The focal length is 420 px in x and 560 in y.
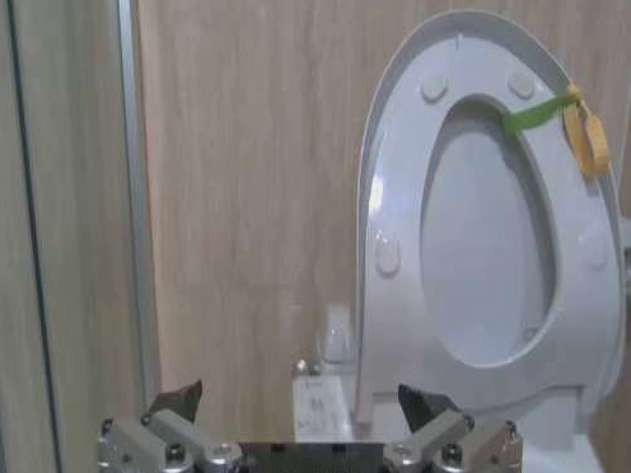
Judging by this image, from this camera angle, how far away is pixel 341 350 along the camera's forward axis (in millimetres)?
739

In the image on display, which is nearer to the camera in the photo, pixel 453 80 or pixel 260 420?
pixel 453 80

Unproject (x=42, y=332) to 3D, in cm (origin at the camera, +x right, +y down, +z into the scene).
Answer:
(-33.3, 8.7, 47.3)

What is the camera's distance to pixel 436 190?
2.180 feet

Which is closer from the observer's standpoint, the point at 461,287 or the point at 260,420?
the point at 461,287

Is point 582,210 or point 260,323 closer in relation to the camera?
point 582,210

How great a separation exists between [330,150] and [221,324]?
0.375 metres

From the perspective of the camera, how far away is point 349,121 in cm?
90.6

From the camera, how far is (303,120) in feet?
2.948

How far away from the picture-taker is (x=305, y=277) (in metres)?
0.927

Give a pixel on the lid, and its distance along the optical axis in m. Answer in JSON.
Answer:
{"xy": [485, 248], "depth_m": 0.673}

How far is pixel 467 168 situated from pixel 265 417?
580mm

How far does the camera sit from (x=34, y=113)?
0.515 meters

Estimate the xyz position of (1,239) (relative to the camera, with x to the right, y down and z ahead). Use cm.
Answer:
(-36.1, 0.2, 44.8)

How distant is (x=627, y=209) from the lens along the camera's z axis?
92.4cm

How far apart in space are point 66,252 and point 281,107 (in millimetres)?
480

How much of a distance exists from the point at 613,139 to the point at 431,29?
0.498m

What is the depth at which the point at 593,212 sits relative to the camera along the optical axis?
629 mm
